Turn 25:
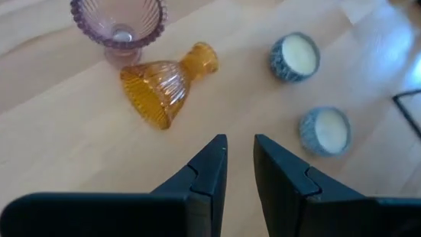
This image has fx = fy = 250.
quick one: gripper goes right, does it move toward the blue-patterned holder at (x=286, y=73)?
yes
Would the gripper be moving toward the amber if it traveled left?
yes
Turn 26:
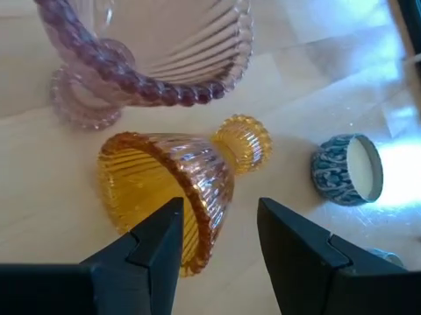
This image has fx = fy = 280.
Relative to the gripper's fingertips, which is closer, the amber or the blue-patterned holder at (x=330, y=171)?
the amber
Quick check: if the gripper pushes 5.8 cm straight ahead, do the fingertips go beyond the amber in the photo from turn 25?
no
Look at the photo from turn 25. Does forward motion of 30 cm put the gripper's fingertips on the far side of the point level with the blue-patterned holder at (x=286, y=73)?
yes
